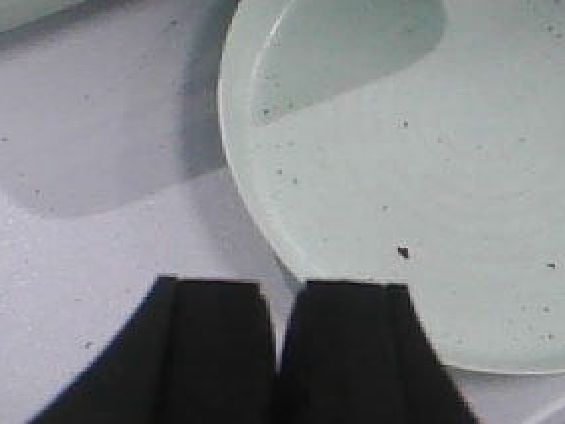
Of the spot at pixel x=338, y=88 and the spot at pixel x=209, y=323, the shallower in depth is the spot at pixel x=209, y=323.
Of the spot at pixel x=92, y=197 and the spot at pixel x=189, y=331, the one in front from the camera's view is the spot at pixel x=189, y=331.
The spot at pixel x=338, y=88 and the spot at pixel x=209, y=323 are 25 centimetres apart.
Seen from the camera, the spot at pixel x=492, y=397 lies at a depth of 31 centimetres.
